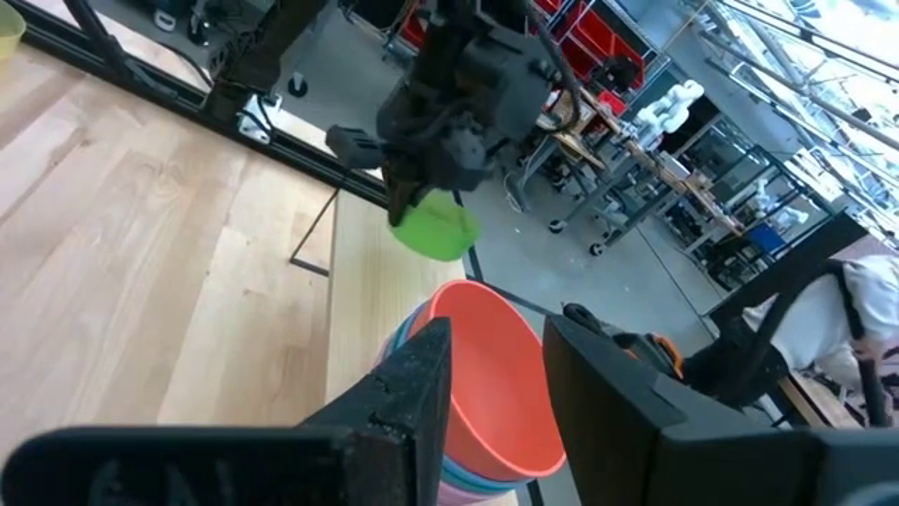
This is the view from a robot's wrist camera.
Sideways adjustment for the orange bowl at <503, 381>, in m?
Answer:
0.033 m to the right or so.
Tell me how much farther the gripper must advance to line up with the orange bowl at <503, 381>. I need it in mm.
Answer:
Estimated 210 mm.
